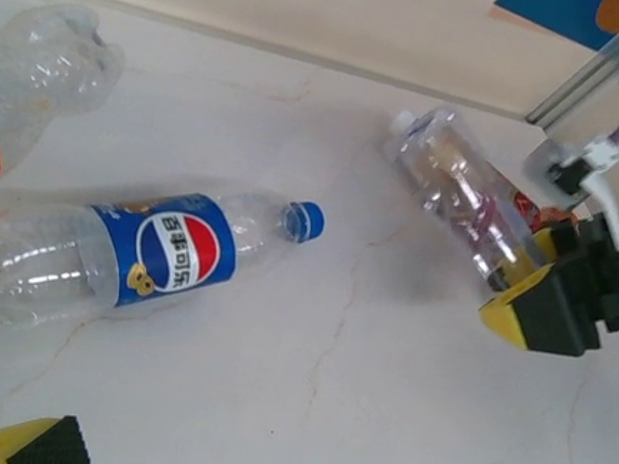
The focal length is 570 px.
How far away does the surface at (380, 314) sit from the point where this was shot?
Close to 18.3 in.
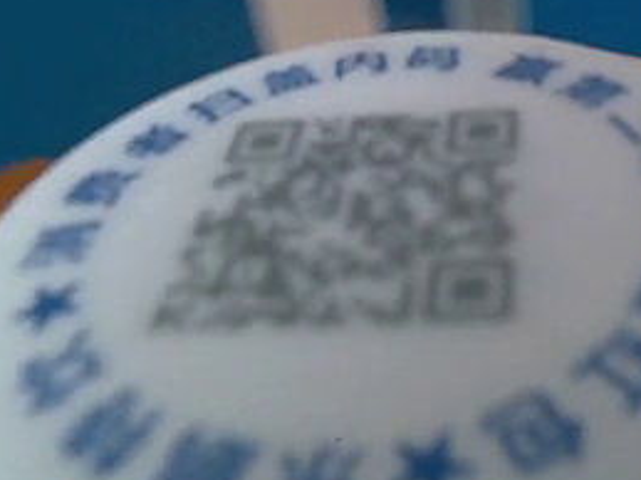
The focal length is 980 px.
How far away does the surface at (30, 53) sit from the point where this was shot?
Close to 15.5 in.
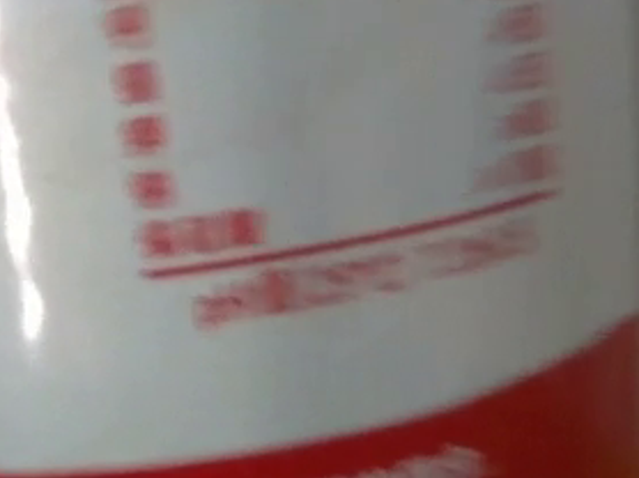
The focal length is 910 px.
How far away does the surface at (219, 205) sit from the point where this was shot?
Close to 1.8 in.
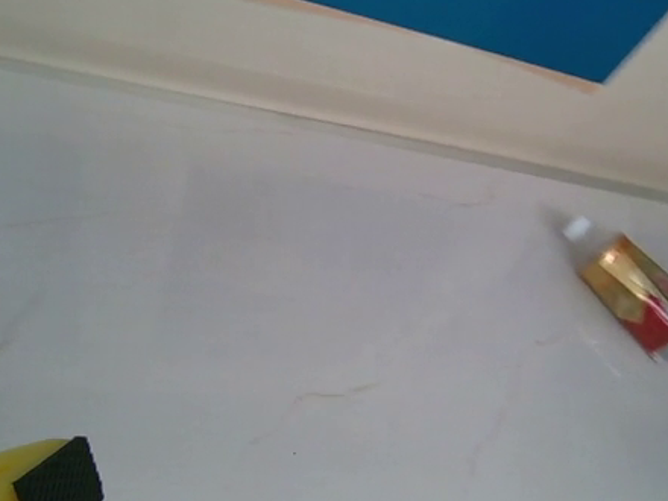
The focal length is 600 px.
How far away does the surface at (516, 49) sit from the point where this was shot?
Close to 23.8 in.
